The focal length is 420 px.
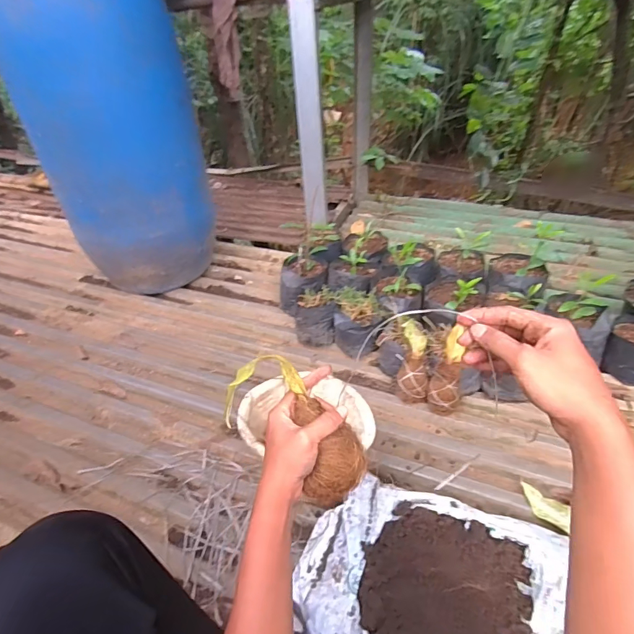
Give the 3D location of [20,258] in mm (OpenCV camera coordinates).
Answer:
(-1175, -232, 1650)

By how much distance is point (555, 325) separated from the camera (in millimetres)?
353

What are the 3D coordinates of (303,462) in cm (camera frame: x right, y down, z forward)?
(-1.4, 15.2, 43.4)

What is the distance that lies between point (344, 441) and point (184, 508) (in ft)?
1.71

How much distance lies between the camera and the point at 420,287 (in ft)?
3.57

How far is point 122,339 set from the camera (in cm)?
122.8

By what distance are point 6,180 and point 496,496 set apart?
270.9 cm

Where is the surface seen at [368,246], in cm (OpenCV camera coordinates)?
(16.1, -22.2, 131.4)

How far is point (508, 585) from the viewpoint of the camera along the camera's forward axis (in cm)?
63.4

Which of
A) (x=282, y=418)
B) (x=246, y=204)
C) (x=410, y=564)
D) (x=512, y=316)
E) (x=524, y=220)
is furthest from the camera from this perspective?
(x=246, y=204)

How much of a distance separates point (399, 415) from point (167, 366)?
0.64m

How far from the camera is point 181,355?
1.18 meters

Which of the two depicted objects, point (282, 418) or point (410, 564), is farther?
point (410, 564)

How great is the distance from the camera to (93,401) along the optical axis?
1.06 metres

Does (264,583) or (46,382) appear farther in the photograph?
(46,382)

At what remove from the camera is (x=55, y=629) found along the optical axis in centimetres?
29.7

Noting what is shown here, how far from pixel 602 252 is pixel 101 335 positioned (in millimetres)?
1652

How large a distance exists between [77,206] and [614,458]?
1332 millimetres

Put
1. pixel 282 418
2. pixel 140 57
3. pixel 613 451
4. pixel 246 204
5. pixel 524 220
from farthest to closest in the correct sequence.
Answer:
1. pixel 246 204
2. pixel 524 220
3. pixel 140 57
4. pixel 282 418
5. pixel 613 451

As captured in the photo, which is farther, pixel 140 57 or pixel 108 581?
pixel 140 57

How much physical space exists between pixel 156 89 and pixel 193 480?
99.1cm

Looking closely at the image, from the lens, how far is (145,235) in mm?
1230

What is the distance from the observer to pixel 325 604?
64.7 cm
